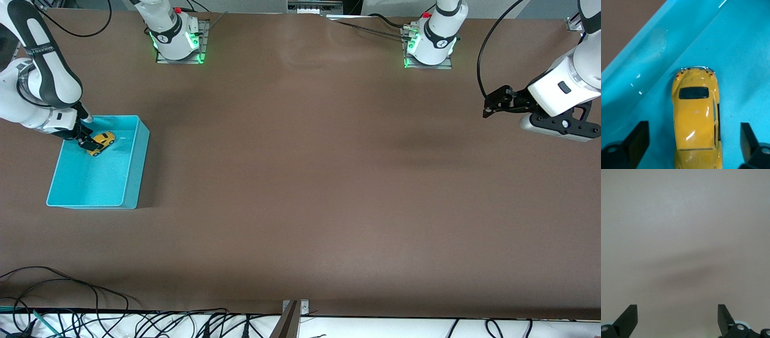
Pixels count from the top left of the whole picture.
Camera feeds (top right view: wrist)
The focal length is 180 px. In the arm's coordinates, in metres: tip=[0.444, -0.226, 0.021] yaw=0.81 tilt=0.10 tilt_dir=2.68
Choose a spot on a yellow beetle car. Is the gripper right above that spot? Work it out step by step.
Yellow beetle car: at (696, 109)
Spot straight below the gripper: (695, 128)
Gap right in the image ~ 0.002 m
Gap up in the image ~ 0.021 m
Image right, in the arm's axes = (cos(yaw), sin(yaw)) = (cos(0.81), sin(0.81)) = (0.689, 0.724)
Image up, in the arm's axes = (-sin(yaw), cos(yaw)) = (-0.724, 0.689)
Move = gap right * image right + gap up * image up = 0.002 * (0.689, 0.724) + 0.021 * (-0.724, 0.689) = (-0.014, 0.016) m
New position = tip + move = (0.444, -0.226) + (-0.014, 0.016) = (0.430, -0.210) m
Distance to move = sqrt((-0.014)**2 + 0.016**2) = 0.021 m
Lined up (within 0.02 m)? 0.021 >= 0.02, so no
